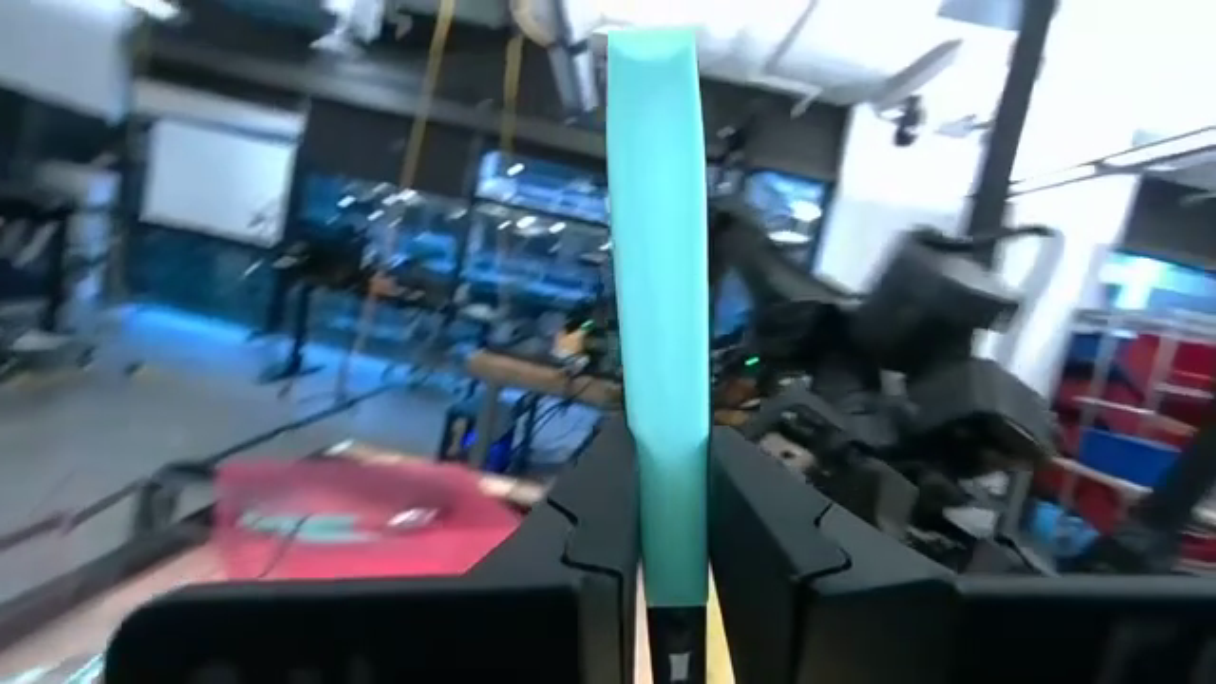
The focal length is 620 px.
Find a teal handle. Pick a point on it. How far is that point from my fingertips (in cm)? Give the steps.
Where the fingertips would meet: at (671, 455), depth ≈ 11.0 cm
Teal handle: at (656, 132), depth ≈ 8.9 cm
Forward = object depth − fingertip depth = 8.9 − 11.0 = -2.1 cm
Right of the fingertips ≈ -0.4 cm
Down from the fingertips ≈ -5.0 cm
Distance = √(forward² + right² + down²) = √((-2.1)² + (-0.4)² + (-5.0)²) = 5.4 cm
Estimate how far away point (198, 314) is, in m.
4.430
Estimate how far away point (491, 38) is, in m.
4.211
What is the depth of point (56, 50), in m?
3.577
